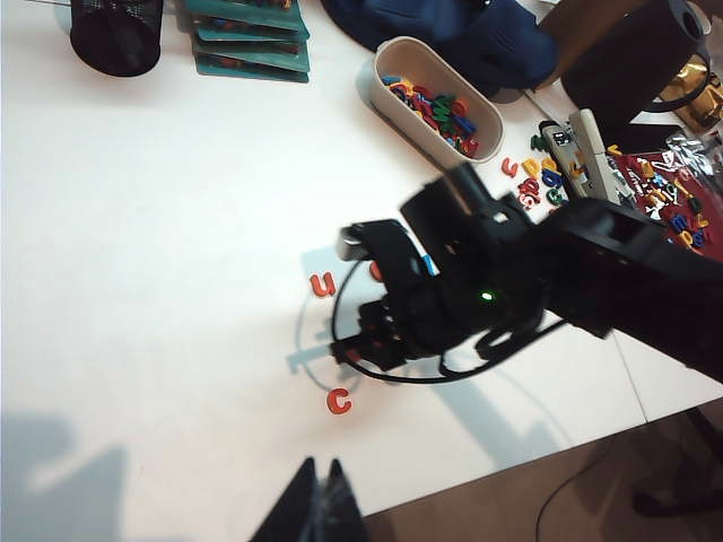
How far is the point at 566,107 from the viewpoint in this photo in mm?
823

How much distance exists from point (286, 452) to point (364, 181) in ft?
1.021

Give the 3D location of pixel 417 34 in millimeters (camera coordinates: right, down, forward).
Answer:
(59, -304, 658)

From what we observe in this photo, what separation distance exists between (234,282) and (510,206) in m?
0.270

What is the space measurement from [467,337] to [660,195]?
0.597 metres

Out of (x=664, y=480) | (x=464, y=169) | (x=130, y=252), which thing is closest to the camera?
(x=464, y=169)

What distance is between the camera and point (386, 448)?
488 mm

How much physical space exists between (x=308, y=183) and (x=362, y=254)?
0.508 ft

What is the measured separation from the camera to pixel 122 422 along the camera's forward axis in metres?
0.408

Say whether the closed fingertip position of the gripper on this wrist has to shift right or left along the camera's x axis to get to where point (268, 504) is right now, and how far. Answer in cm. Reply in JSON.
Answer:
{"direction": "left", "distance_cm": 7.6}

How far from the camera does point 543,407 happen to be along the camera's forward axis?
58.2 centimetres

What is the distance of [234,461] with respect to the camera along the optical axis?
43.1 cm

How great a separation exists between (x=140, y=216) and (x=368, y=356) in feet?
0.819

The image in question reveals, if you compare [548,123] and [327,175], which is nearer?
[327,175]

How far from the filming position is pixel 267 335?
0.483 metres

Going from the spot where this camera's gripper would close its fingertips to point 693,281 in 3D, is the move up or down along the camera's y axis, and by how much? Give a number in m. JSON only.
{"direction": "up", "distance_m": 0.033}

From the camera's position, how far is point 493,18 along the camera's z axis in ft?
2.112

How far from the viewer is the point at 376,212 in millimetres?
590

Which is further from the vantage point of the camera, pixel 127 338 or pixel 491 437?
pixel 491 437

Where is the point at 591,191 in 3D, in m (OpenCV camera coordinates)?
(0.315, -0.116, 0.737)

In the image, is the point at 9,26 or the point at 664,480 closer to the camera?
the point at 9,26

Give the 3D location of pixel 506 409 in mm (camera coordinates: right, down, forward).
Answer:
(148, 149, 561)

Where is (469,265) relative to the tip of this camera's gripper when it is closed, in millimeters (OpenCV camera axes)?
(76, -42, 251)

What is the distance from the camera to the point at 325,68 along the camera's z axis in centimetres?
64.2

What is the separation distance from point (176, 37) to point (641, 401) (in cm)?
69.8

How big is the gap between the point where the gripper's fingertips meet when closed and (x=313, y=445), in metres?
0.387

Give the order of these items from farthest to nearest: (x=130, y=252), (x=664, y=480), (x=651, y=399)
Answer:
(x=664, y=480) → (x=651, y=399) → (x=130, y=252)
